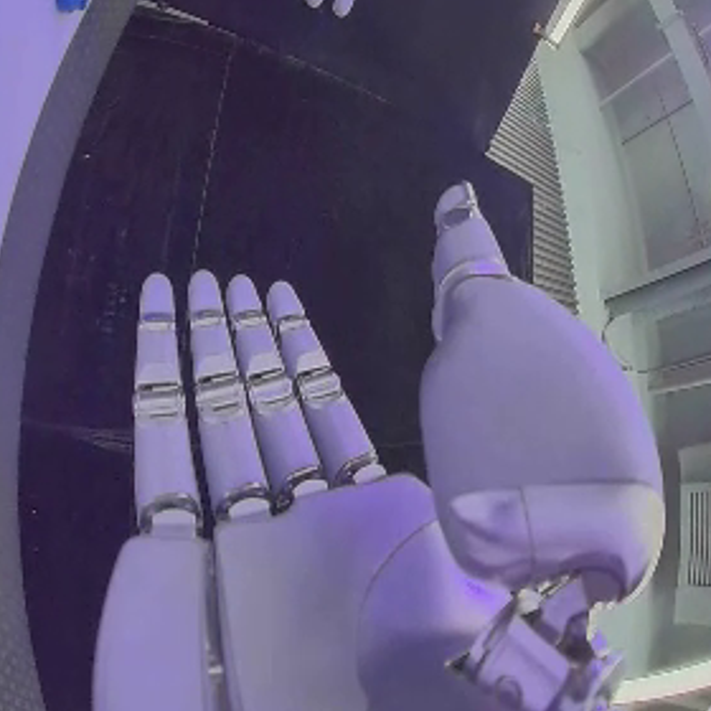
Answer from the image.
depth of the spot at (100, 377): 64.3 cm.
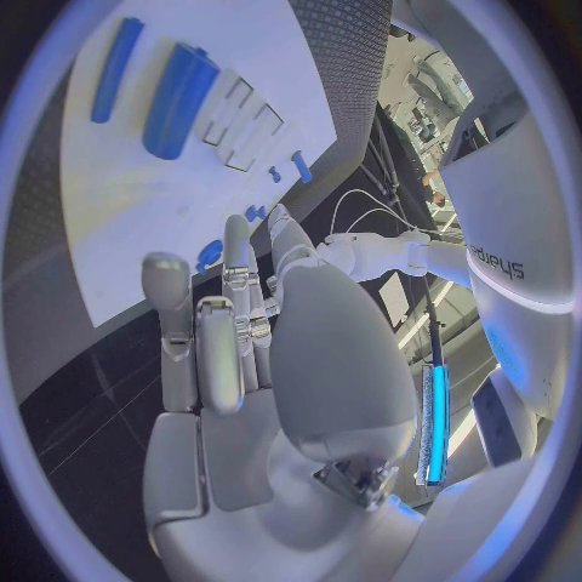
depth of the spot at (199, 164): 13.9 cm.
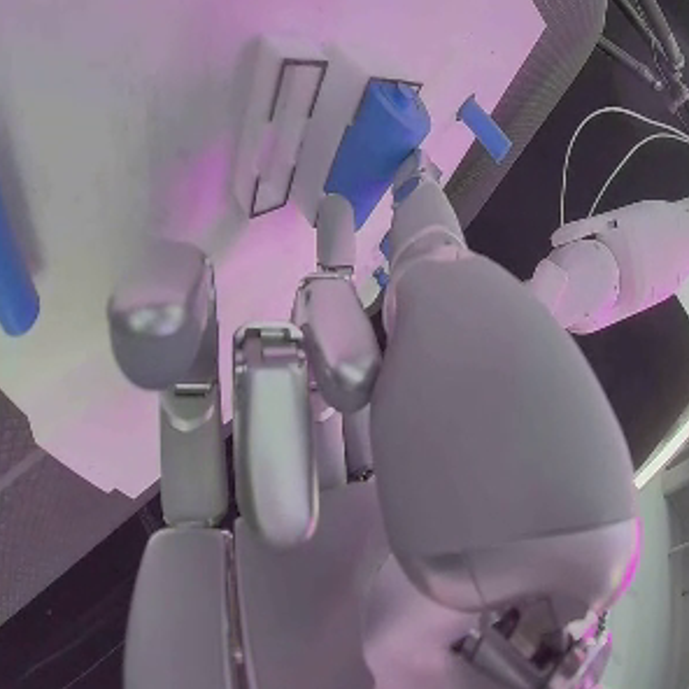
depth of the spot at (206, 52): 6.8 cm.
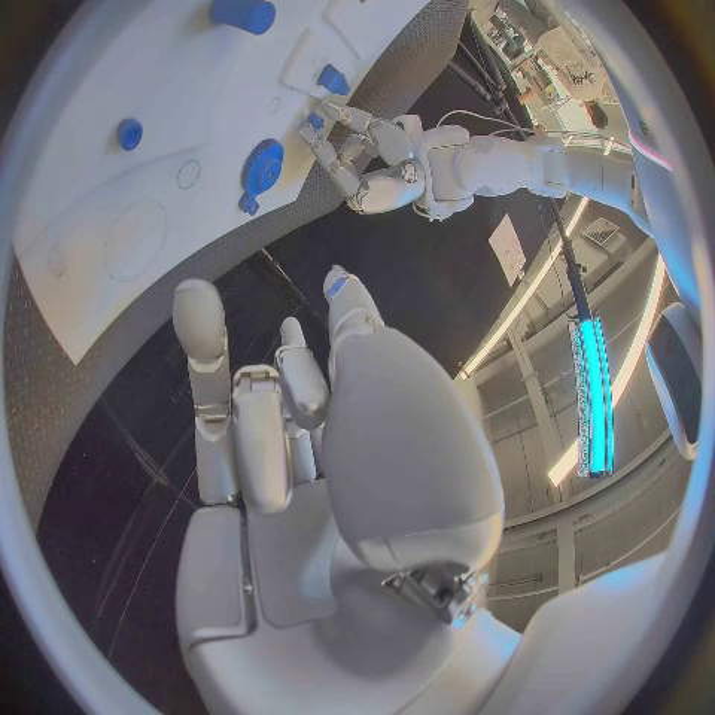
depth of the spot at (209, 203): 16.0 cm.
